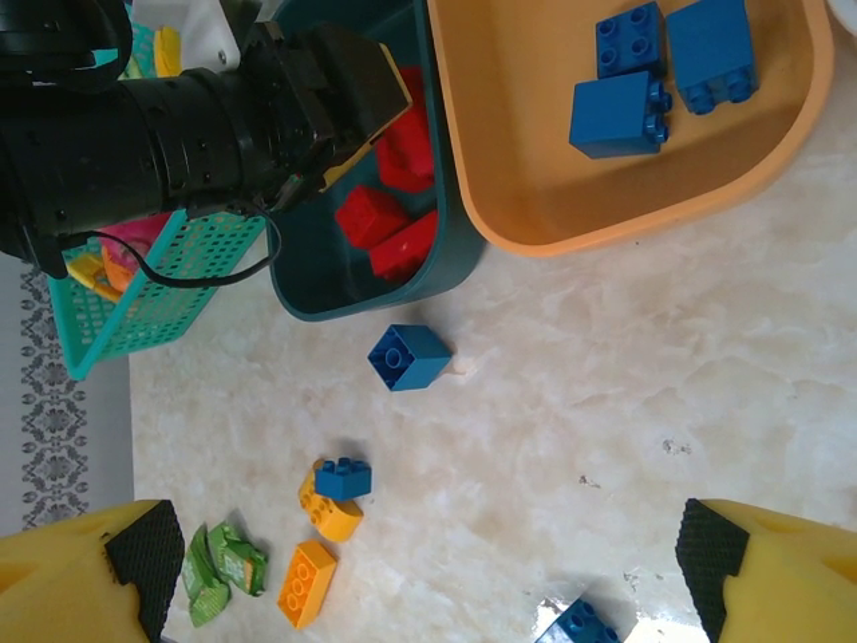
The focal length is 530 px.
Input: For a student exercise: find the displacement, in the gripper frame, from the fingertips to the blue brick at pixel (617, 117).
Output: 3.8 inches to the right / 2.1 inches up / 8.4 inches forward
Input: Quick one: in the hand's frame, is the blue lego at pixel (710, 32) up or down from the tool line, and how far?
Output: 3.5 inches up
Input: Can you tell me the distance from the gripper's fingers to the red lego at pixel (370, 215)?
Output: 11.6 inches
Input: What's the approach distance from the fingertips to the blue lego at pixel (710, 32)?
Output: 8.0 inches
